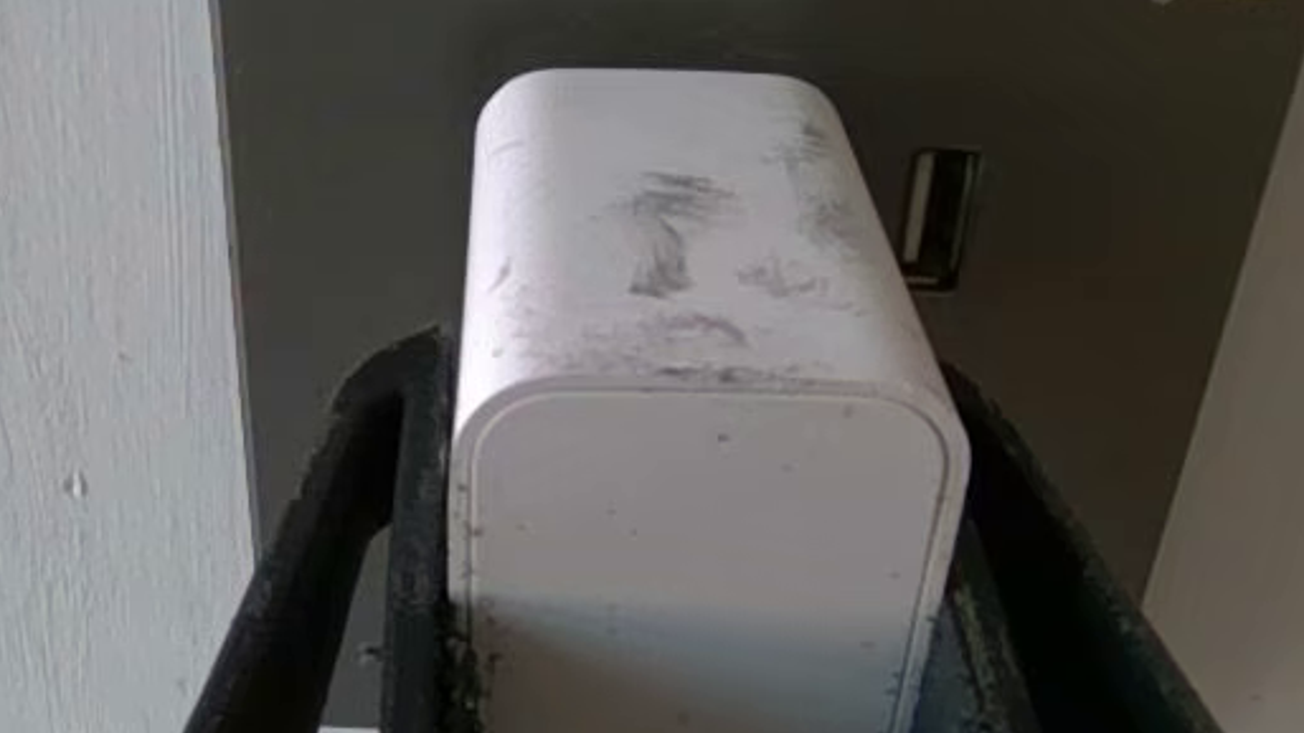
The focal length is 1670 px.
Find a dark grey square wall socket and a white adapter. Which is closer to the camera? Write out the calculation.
Dark grey square wall socket: at (1038, 29), depth ≈ 13.6 cm
White adapter: at (711, 442), depth ≈ 9.3 cm
Comparison: 9.3 < 13.6
Closer to the camera: white adapter
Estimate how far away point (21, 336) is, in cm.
16.6
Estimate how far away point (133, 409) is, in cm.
17.0
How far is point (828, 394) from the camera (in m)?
0.09
